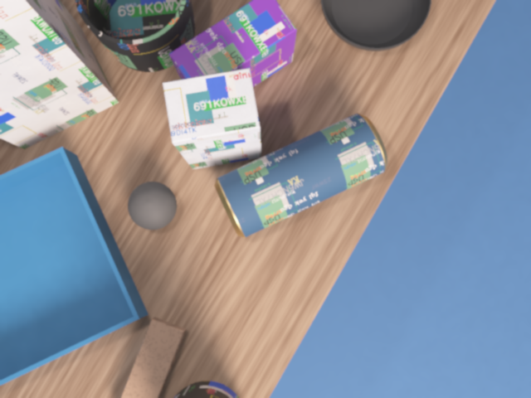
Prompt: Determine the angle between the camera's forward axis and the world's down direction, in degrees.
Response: 6

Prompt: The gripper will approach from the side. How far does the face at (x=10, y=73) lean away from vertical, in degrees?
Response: 0

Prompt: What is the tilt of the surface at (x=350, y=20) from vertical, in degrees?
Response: 90

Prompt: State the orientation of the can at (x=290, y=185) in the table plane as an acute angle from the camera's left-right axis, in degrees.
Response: 25

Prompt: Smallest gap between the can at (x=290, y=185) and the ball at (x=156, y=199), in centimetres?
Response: 3.4

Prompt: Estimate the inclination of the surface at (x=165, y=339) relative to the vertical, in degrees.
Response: 90

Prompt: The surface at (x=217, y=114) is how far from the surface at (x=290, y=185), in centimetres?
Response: 9.0

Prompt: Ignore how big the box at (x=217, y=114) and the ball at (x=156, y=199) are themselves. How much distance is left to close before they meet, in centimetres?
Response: 2.5

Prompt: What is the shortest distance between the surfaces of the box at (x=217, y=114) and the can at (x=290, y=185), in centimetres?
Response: 0.5

